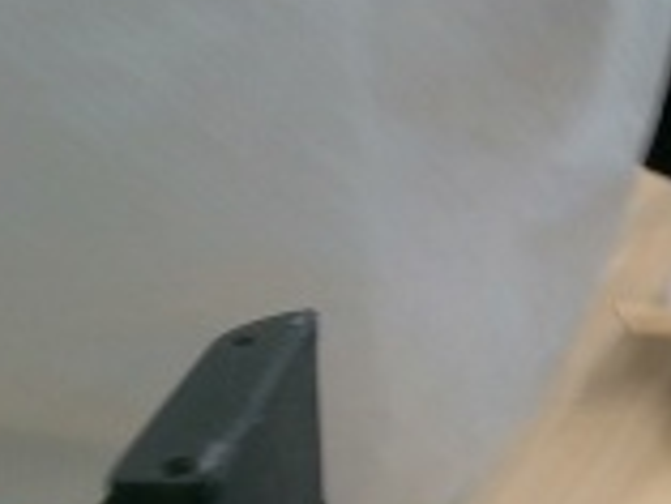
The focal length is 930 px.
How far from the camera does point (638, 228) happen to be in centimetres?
51.4

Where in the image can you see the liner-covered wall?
(117,126)

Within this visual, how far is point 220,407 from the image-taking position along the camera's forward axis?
83mm

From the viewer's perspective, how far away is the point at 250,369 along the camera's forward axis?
9.0 cm

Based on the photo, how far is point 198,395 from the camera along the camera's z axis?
0.086m

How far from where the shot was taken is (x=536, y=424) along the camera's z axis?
362 millimetres
